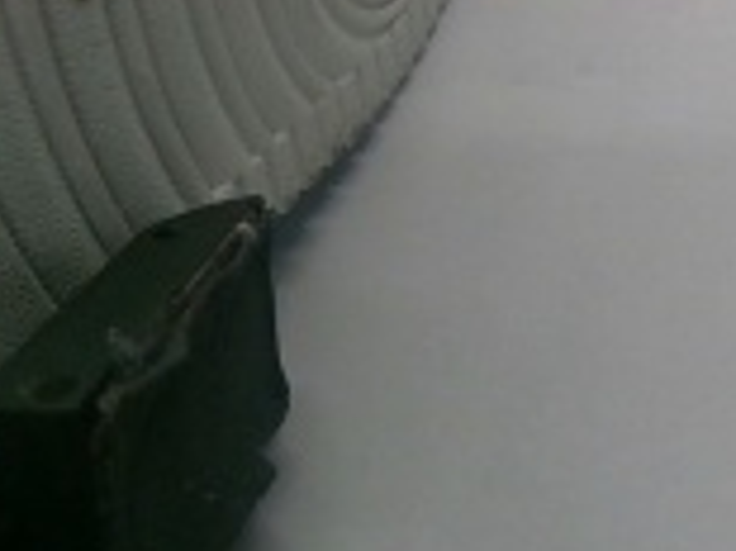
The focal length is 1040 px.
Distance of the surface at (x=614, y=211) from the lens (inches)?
5 inches

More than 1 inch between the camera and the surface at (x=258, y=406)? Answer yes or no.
Yes

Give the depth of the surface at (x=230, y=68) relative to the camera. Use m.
0.10 meters

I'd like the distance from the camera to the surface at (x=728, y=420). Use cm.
10 centimeters

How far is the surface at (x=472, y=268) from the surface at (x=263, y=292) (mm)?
39 millimeters

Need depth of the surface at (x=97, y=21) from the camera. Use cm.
9 centimeters

